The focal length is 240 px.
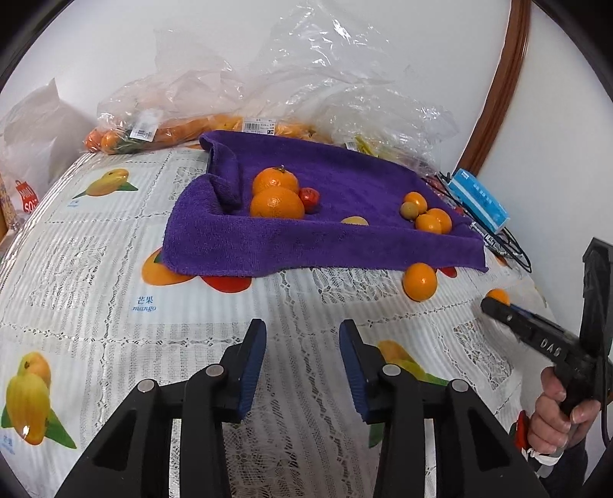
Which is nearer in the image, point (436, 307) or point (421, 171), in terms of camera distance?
point (436, 307)

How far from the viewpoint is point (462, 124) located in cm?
49.6

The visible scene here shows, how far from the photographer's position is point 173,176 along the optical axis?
0.226 metres

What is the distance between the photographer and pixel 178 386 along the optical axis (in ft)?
0.226

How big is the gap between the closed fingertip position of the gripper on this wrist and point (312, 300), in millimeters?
37

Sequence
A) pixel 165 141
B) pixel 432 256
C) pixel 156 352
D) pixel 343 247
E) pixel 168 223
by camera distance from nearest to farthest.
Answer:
pixel 156 352 → pixel 168 223 → pixel 343 247 → pixel 432 256 → pixel 165 141

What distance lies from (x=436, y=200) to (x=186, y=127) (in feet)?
1.348

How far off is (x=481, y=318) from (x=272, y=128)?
40.1 cm

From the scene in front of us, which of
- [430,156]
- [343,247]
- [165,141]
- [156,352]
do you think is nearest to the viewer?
[156,352]

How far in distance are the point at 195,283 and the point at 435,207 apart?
1.118ft

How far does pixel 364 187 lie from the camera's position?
0.324m

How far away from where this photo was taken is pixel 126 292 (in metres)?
0.124

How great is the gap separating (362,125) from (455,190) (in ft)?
0.889

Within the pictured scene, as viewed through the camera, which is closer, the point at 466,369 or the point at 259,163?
the point at 466,369

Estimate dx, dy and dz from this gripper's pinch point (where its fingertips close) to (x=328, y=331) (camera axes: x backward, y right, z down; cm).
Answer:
(-2.0, 1.8, 0.8)

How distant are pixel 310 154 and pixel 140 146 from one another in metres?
0.252

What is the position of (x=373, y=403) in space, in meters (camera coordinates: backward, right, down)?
(-0.066, 0.024, 0.046)

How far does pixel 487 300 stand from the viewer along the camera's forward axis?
0.591 feet

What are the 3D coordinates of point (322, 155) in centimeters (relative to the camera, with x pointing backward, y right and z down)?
(-32.3, 2.9, -16.5)

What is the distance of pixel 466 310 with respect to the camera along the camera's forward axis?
20.5cm

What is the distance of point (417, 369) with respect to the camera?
14.3 cm

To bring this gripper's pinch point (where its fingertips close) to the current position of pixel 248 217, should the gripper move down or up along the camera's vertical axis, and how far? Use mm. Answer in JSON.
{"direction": "up", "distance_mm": 66}

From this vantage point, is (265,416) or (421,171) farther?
(421,171)

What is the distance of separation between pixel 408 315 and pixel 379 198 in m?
0.191

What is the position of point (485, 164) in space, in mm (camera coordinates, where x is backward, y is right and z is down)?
(-535, 590, -327)

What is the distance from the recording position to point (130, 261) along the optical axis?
14.1 cm

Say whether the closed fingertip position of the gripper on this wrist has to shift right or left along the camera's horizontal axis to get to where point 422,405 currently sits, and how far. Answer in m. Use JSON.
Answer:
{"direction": "right", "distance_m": 0.037}
